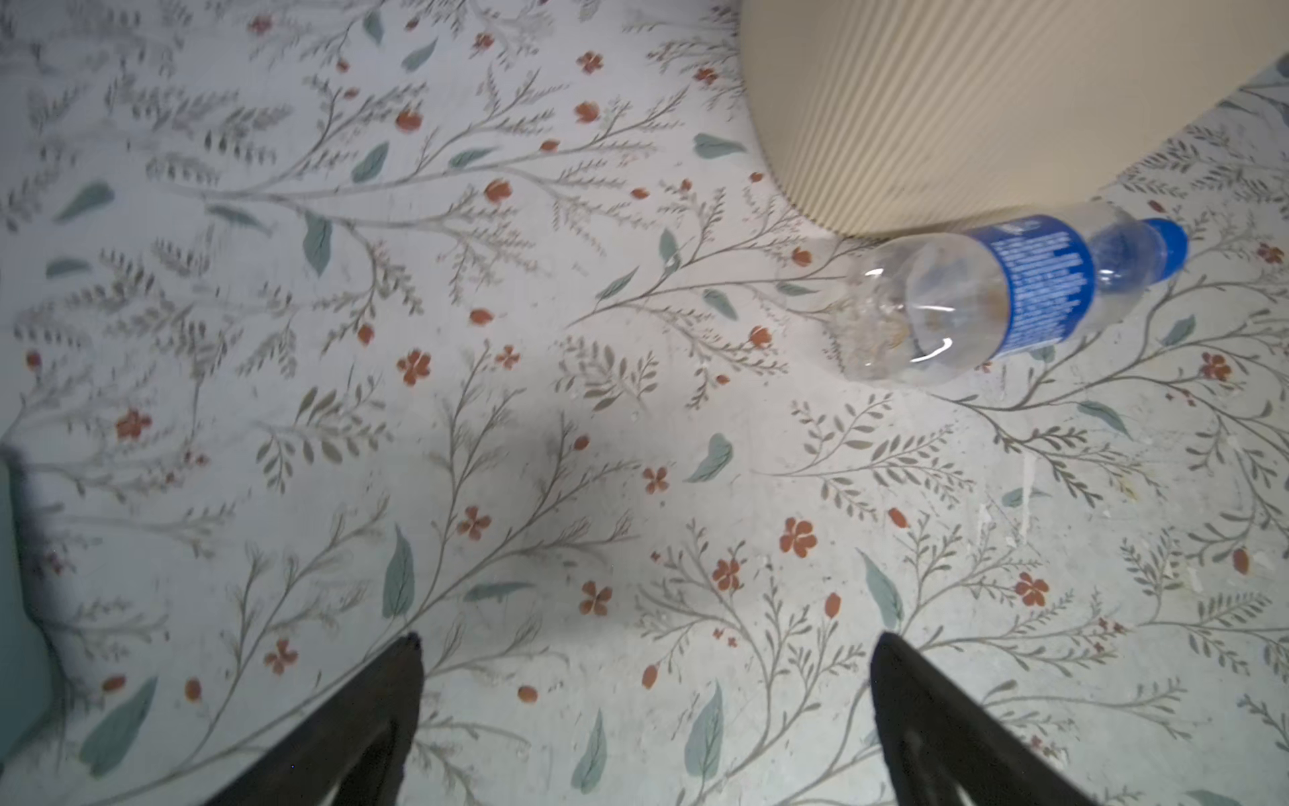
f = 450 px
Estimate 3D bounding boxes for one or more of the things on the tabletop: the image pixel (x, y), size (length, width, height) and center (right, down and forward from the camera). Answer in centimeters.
clear plastic water bottle: [932, 309], [15.3, 5.4, 6.0], [17.0, -4.4, 20.9] cm

